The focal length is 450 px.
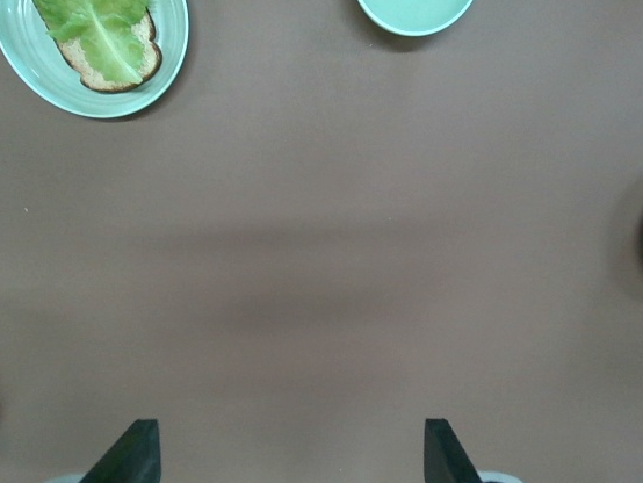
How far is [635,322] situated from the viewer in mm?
603

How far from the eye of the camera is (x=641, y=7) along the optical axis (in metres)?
0.51

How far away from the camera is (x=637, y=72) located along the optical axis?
20.78 inches

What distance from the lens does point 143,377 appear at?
1.938 ft

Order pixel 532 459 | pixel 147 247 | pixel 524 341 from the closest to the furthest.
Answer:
pixel 147 247
pixel 524 341
pixel 532 459

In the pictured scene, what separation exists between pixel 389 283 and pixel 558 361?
0.27m

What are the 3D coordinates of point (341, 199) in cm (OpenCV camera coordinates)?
(2.5, -5.1, 54.7)

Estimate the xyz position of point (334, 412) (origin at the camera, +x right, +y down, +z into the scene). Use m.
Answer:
(0.019, 0.238, 0.614)

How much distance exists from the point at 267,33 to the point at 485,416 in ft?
1.88

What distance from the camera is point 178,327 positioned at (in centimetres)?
57.6

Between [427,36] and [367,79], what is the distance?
0.08m

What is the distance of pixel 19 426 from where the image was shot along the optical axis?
1.970 feet

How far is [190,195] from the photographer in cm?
53.8

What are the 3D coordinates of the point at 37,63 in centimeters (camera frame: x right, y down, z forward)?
(-30.7, -19.2, 49.0)

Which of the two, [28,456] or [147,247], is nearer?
[147,247]

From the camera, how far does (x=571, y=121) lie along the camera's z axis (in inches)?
21.14

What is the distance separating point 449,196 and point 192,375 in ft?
1.33

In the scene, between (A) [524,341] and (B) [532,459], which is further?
(B) [532,459]

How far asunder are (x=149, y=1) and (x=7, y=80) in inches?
7.15

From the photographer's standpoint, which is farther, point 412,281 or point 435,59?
point 412,281

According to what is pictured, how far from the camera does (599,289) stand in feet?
1.93

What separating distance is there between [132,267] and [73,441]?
0.28 m

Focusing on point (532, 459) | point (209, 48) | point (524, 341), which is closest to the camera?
point (209, 48)
